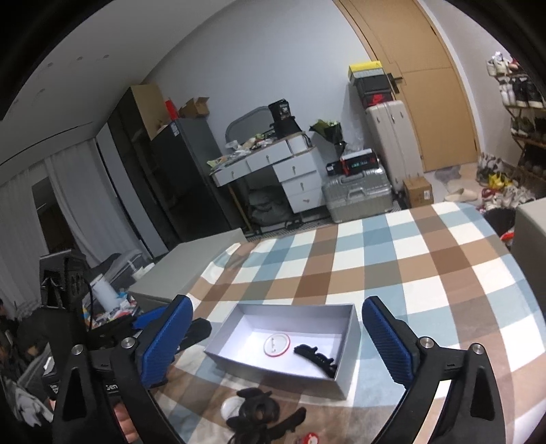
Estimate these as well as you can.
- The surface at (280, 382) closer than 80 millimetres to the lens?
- no
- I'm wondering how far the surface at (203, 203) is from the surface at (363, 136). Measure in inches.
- around 68 inches
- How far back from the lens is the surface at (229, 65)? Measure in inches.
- around 65 inches
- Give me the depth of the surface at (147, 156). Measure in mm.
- around 2055 millimetres
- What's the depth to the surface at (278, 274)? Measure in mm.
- around 464 millimetres
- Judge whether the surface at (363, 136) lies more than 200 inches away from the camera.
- no
